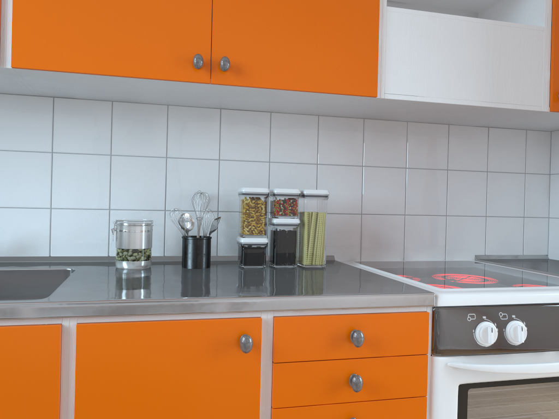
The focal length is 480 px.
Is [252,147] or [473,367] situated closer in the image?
[473,367]

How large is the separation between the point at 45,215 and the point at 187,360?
0.84 meters

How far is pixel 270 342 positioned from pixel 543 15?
1457 mm

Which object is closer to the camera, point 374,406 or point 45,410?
point 45,410

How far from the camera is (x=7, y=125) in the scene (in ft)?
5.18

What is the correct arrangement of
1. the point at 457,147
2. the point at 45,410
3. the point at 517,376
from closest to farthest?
the point at 45,410 → the point at 517,376 → the point at 457,147

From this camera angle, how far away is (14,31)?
1.25 meters

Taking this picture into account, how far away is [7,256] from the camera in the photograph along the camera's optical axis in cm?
158

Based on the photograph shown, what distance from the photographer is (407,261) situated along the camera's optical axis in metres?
1.88

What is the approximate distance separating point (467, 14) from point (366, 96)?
33.3 inches

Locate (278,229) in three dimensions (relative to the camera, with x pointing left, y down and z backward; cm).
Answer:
(-4, 8, -158)

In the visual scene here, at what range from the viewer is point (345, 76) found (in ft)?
4.83

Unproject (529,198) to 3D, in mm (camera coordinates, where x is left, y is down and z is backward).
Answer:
(-1128, -25, -2061)

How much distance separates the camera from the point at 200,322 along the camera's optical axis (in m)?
1.06

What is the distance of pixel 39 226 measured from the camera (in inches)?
63.2

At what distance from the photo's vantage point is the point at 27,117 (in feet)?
5.23

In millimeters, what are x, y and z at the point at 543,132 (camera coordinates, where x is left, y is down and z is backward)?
(-1197, -308, -2076)

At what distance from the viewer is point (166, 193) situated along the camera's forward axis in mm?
1702

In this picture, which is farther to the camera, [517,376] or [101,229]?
[101,229]

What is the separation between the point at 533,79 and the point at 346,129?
649 millimetres

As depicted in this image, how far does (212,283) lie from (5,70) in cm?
79

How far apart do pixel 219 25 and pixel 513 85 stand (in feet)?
3.30

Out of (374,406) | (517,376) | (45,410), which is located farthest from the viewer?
(517,376)
